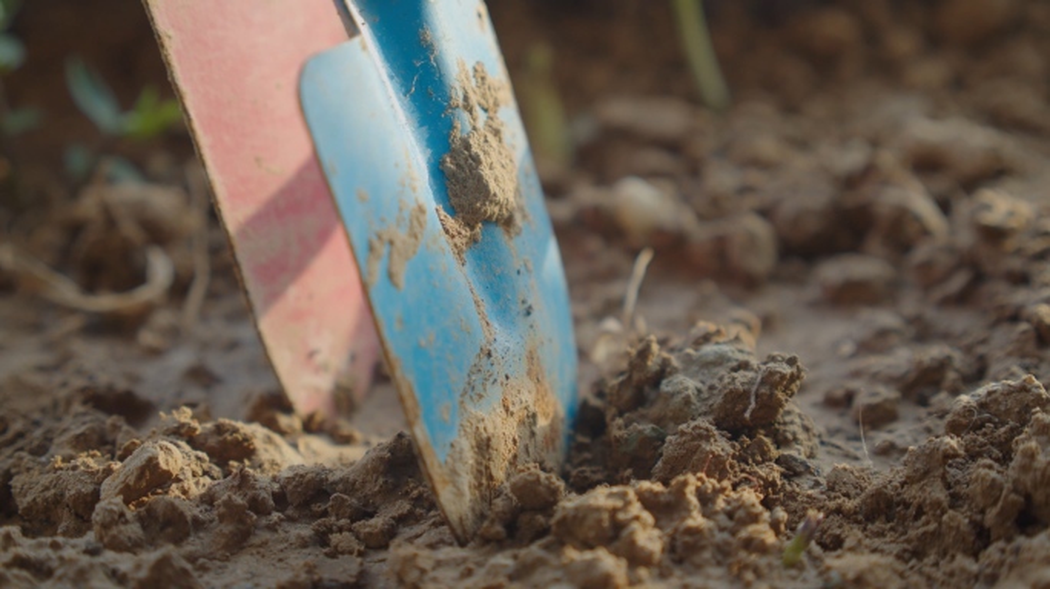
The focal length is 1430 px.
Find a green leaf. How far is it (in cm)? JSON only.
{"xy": [94, 97], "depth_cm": 56.5}
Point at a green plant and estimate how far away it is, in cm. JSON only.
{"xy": [111, 111], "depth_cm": 56.7}
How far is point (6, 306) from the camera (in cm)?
54.4
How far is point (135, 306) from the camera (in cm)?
52.7
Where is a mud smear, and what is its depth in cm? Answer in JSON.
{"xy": [479, 160], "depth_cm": 40.5}
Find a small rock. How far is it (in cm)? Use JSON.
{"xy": [648, 210], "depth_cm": 56.0}
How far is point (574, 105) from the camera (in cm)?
68.1
